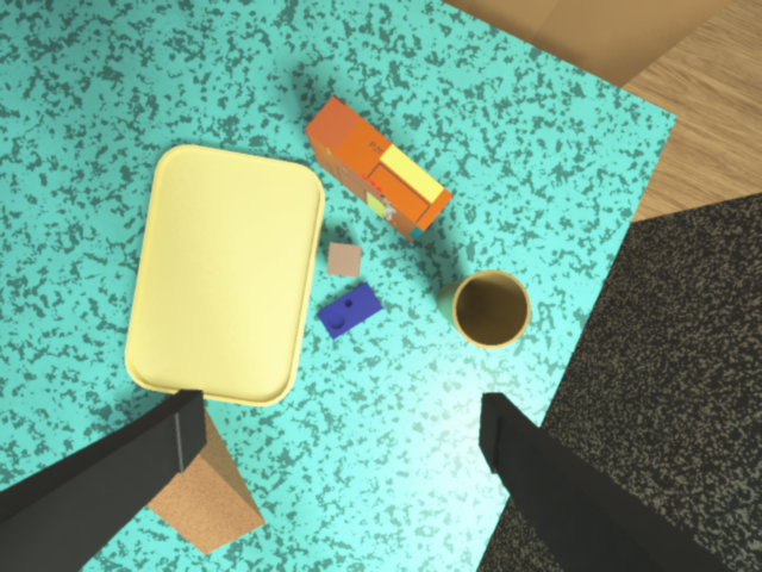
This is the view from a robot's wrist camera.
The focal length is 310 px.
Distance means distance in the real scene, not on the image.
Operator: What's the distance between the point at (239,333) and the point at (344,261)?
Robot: 6.1 inches
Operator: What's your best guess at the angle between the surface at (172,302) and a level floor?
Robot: 0 degrees
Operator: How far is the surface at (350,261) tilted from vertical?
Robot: 90 degrees
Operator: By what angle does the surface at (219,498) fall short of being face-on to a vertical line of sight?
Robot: 20 degrees
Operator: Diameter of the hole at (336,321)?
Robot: 0.8 inches
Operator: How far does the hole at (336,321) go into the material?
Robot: 0.2 inches
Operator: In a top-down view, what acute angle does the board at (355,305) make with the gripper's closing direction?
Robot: 33 degrees
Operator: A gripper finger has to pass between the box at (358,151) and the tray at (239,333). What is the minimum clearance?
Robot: 0.5 inches
